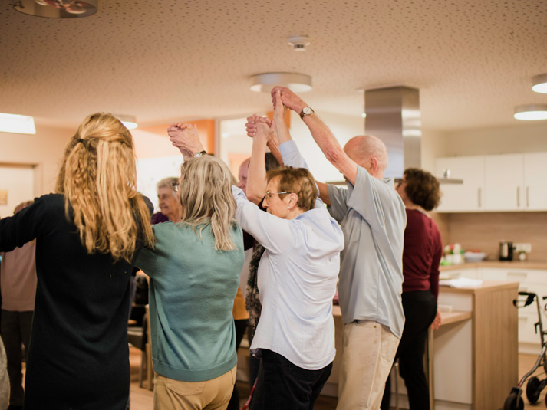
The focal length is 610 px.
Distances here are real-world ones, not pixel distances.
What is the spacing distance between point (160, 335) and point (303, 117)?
1.12 meters

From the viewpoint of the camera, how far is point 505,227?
24.5 feet

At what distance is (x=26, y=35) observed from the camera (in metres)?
3.42

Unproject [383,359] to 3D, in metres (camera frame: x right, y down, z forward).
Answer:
(0.44, 0.62, 2.43)

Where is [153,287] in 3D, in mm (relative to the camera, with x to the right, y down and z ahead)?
(-368, 251, 1856)

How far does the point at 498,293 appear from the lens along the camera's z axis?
4333 mm

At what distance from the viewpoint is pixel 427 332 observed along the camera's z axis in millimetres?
3756

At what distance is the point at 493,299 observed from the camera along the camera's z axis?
14.0 feet

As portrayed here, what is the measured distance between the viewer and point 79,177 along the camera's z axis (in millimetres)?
1585

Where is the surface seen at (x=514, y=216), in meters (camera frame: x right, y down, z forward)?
(2.95, 0.14, 7.41)

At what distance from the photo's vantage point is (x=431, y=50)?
3798 millimetres

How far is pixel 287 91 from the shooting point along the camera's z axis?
99.6 inches

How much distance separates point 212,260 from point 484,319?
2.88 m

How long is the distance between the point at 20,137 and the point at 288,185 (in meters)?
6.31

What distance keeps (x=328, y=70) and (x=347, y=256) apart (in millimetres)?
2257

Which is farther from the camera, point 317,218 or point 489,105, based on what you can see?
point 489,105

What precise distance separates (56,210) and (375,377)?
1.45 meters

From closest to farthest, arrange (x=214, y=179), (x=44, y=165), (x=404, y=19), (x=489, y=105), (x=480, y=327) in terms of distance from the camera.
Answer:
(x=214, y=179)
(x=404, y=19)
(x=480, y=327)
(x=489, y=105)
(x=44, y=165)

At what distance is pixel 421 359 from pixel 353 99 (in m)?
2.79

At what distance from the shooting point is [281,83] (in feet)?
14.6

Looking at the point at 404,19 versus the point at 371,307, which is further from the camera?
the point at 404,19

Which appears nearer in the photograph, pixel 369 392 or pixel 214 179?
pixel 214 179

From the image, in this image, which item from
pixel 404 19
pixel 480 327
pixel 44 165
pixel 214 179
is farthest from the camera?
pixel 44 165
